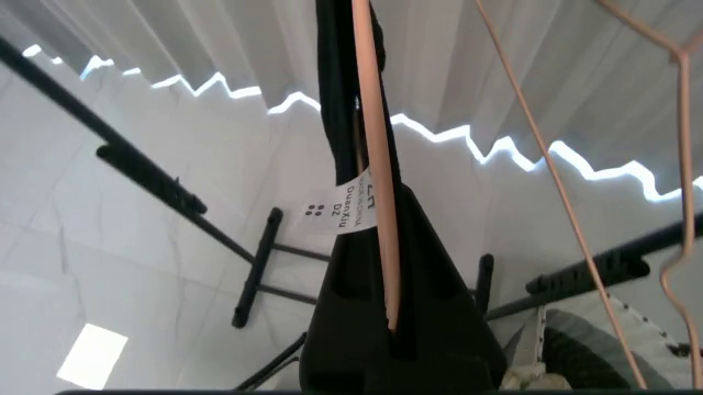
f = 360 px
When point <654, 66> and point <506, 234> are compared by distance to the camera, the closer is point <654, 66>.
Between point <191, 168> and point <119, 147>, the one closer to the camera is point <119, 147>.
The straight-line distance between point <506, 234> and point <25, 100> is 77 inches.
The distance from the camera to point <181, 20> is 44 inches.
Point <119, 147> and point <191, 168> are 33 inches apart.
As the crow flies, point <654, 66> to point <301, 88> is 40 inches.
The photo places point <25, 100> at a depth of 57 inches.
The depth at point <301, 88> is 51 inches.
